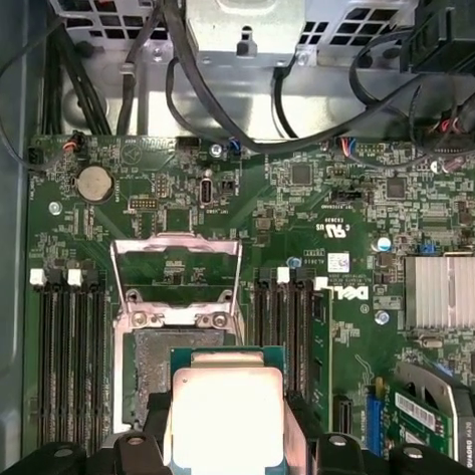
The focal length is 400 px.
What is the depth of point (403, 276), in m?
0.239
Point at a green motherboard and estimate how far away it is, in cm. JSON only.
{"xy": [358, 342], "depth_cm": 23.7}
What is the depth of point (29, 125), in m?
0.237
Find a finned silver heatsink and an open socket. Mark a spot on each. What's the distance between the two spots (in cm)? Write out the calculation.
Finned silver heatsink: at (447, 291), depth ≈ 22.7 cm
Open socket: at (152, 361), depth ≈ 22.8 cm
Gap in the image plane ≈ 17.4 cm
Depth gap = 22.8 - 22.7 = 0.1 cm
Total distance = √(gap in the image plane² + depth gap²) = √(17.4² + 0.1²) = 17.4 cm
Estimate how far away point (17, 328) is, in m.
0.224
